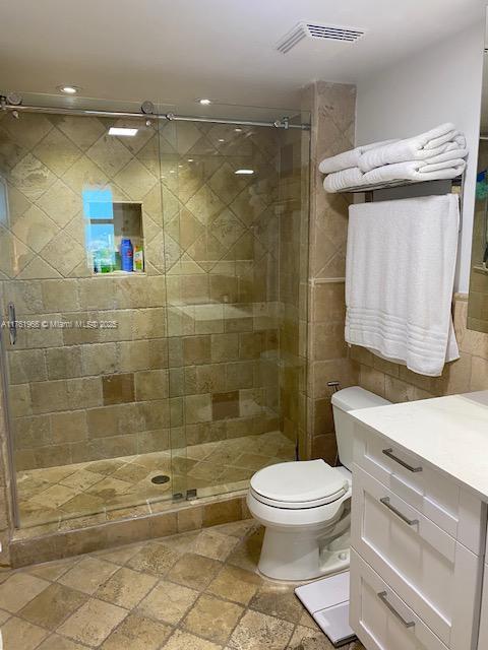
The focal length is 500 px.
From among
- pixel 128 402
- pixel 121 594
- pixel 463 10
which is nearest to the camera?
pixel 463 10

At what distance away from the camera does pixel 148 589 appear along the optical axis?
2150 mm

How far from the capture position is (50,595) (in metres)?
2.12

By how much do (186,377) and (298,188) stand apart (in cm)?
130

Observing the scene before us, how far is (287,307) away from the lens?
2941 mm

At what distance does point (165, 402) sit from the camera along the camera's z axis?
10.9ft

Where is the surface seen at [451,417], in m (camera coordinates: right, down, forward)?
(0.69, 0.31, 1.64)

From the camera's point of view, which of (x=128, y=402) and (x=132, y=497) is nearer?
(x=132, y=497)

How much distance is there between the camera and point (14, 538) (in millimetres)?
2314

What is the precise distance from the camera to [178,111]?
2.60 metres

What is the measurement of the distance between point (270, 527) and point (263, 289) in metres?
1.42

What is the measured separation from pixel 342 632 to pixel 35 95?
2.64 meters

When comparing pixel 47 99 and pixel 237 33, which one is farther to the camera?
pixel 47 99

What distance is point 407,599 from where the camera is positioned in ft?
4.81

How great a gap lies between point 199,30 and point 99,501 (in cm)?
234

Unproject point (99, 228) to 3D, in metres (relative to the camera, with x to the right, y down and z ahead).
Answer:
(-0.89, -0.60, 3.06)

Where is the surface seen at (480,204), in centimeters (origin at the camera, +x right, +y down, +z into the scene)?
(87, -45, 183)

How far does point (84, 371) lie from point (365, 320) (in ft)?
5.93

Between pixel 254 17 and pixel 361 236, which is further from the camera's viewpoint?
pixel 361 236

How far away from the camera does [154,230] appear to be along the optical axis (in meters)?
3.16

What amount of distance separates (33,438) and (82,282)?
1010mm

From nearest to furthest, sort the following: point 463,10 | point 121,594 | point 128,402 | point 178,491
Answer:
point 463,10 → point 121,594 → point 178,491 → point 128,402

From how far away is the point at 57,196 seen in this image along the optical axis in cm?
294
